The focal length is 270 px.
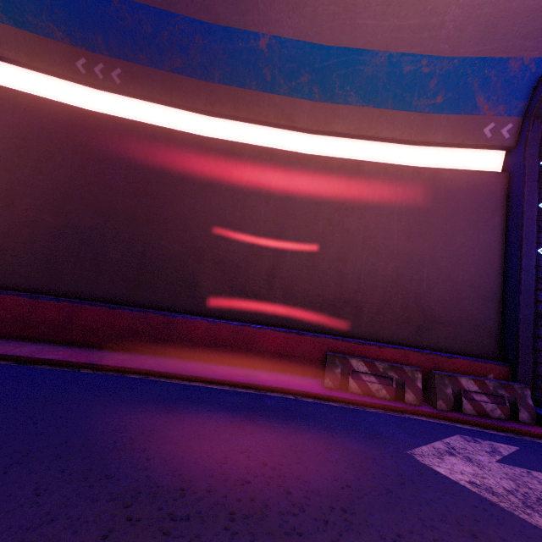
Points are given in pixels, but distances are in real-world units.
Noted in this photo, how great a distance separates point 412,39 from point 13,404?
507 inches

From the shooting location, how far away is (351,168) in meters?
9.75

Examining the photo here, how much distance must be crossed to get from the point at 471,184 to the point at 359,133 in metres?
4.22

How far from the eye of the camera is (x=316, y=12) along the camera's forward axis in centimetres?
790

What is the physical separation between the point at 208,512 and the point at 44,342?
25.4 feet

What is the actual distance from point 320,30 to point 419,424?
11.1 m

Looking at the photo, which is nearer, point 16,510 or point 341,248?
point 16,510

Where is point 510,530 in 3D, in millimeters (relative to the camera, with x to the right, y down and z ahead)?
(2761, 2995, 3127)

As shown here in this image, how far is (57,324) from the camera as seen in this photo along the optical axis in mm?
7938

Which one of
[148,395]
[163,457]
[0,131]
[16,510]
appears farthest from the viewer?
[0,131]

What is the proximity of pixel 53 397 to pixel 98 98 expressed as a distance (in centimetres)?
982

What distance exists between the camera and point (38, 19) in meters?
8.25

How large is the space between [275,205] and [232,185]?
1.68 metres

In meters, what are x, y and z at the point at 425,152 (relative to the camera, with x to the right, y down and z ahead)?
(5.68, -4.34, 9.96)

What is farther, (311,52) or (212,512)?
(311,52)

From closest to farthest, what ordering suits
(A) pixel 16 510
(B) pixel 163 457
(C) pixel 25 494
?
1. (A) pixel 16 510
2. (C) pixel 25 494
3. (B) pixel 163 457

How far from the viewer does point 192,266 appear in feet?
30.2

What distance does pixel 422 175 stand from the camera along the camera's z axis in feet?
31.5

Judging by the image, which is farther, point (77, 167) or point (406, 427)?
point (77, 167)

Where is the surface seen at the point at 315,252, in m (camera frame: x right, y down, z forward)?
(1.55, -0.64, 9.46)

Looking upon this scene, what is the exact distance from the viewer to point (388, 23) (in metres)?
7.89

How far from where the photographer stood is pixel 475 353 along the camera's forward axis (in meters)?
8.64

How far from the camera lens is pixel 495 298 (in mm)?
8781
